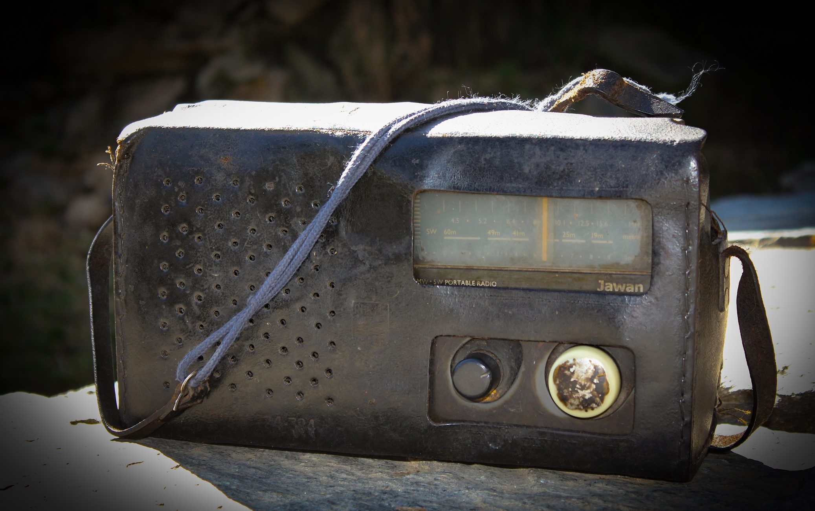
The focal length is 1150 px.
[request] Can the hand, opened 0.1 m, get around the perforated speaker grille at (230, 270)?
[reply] Yes
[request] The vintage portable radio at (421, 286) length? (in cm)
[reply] About 26.6 cm
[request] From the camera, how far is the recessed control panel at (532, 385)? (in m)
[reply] About 0.452 m
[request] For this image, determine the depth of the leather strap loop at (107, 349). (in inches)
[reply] About 19.6 in
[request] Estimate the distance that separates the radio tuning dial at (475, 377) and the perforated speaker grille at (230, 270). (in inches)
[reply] About 4.3 in
